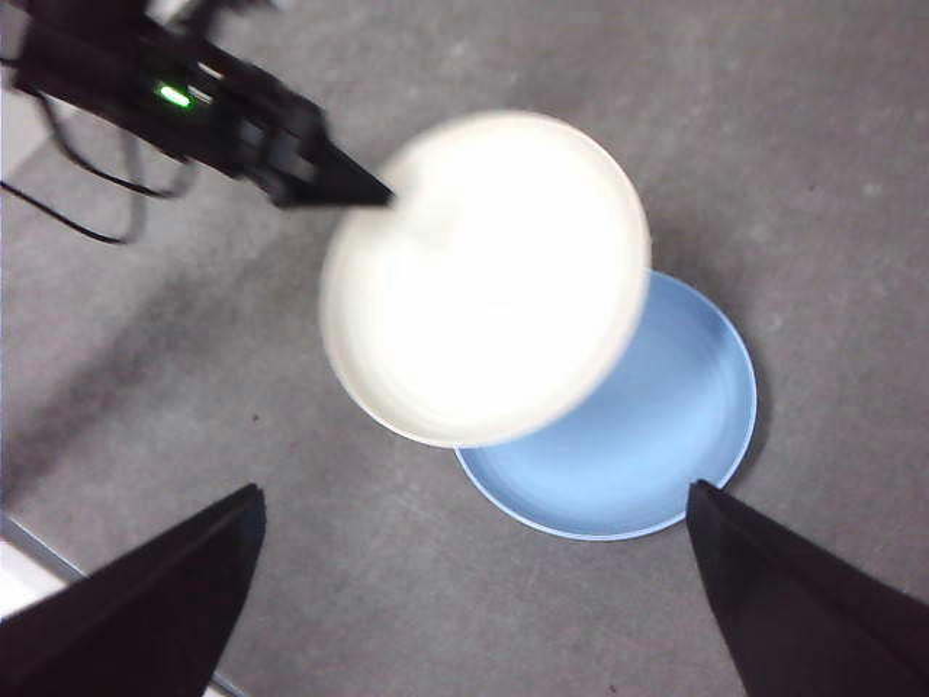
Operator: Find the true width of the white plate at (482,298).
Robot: Around 19.7 centimetres
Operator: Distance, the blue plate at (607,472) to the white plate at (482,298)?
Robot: Around 14.2 centimetres
